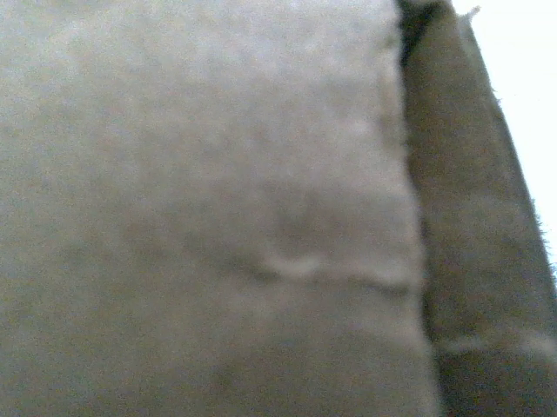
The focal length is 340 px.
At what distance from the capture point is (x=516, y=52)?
0.20 meters

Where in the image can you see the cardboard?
[200, 208]

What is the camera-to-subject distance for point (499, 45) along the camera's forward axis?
200 millimetres

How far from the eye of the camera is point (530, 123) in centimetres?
19.3

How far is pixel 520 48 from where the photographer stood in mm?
201

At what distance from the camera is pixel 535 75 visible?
0.20 metres

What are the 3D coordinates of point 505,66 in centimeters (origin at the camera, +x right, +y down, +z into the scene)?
(13.2, -8.4, 19.8)

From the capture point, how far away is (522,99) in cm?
19.6

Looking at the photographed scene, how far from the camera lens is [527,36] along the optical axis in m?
0.20

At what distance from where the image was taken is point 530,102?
196mm
